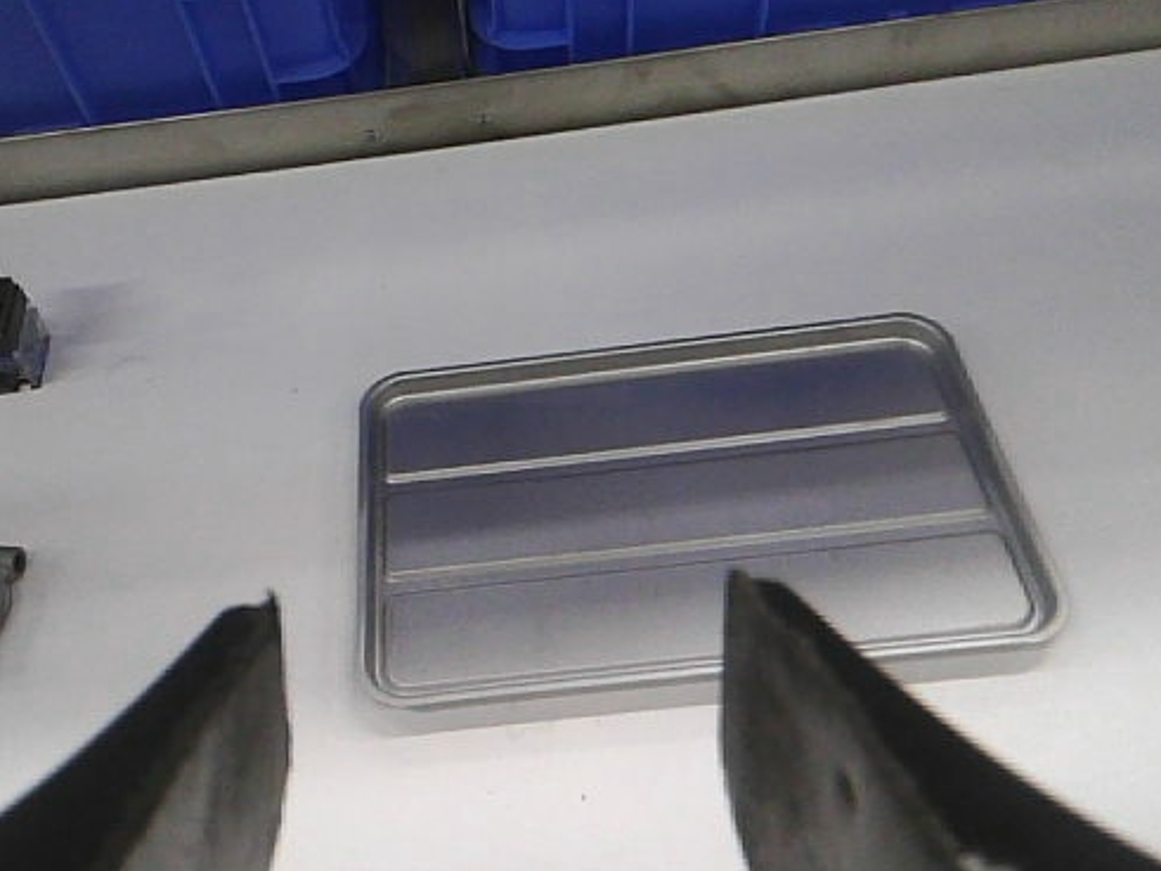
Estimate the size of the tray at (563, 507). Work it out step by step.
True size ≈ 23.4 cm
Edge pixels: (363, 533), (1012, 485)
Size in pixels = √((1012 − 363)² + (533 − 485)²) = 651 px
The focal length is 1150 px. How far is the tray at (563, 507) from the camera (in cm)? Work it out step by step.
Depth = focal length × true size / size in pixels = 1150 × 23.4 / 651 = 41.3 cm
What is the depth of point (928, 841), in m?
0.071
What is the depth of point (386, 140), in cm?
58.5
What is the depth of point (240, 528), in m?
0.447
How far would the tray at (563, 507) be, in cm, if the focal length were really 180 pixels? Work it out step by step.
Depth = focal length × true size / size in pixels = 180 × 23.4 / 651 = 6.5 cm
